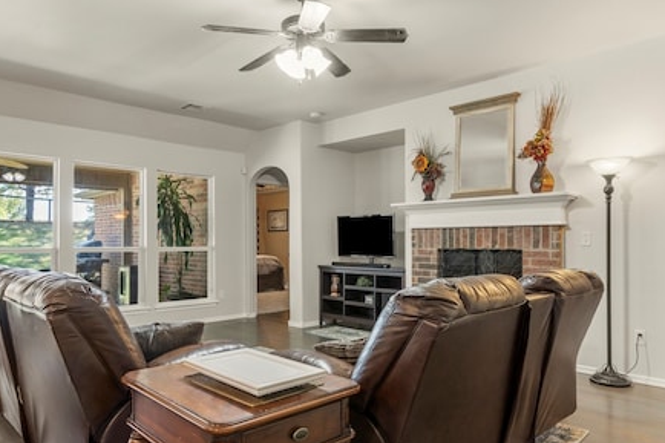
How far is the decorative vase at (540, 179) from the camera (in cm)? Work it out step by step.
Edge pixels: (542, 163), (542, 192)
Physical size ≈ 26.5 cm
Size in pixels = 192 − 163 = 29 px
Focal length ≈ 480 px
Depth = focal length × physical size ÷ size in pixels = 480 × 26.5 ÷ 29 = 438.6 cm
